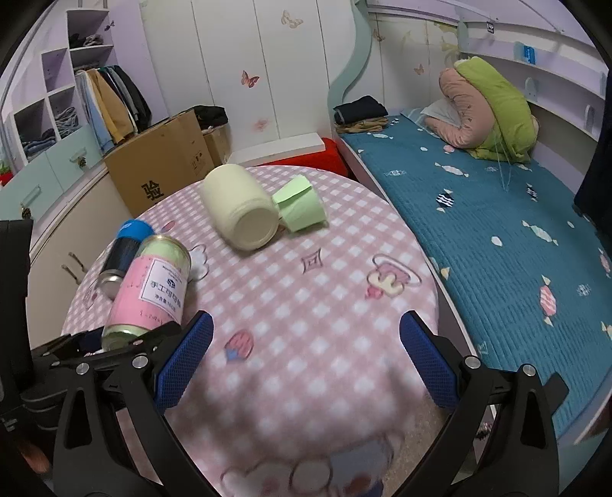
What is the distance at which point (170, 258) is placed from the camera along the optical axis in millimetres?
196

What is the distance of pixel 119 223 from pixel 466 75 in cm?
202.2

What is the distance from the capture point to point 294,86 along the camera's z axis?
51.80 inches

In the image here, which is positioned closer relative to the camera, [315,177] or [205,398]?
[205,398]

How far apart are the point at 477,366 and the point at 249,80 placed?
1.697 metres

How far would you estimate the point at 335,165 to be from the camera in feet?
4.412

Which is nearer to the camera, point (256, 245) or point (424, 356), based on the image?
point (424, 356)

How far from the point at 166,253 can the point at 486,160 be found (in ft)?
4.455

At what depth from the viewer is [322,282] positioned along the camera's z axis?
0.221 metres

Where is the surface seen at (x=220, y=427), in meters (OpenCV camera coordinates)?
(-0.066, 0.139, 0.131)

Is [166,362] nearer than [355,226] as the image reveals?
Yes

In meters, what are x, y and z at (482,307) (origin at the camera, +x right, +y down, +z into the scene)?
(0.404, 0.142, 0.416)

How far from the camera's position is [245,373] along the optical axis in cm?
16.5

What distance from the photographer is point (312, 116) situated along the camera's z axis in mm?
1476

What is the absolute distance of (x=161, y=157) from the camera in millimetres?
835

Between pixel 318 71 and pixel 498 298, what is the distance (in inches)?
62.26

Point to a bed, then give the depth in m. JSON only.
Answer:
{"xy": [497, 229], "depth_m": 0.574}

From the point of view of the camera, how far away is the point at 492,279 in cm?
45.9
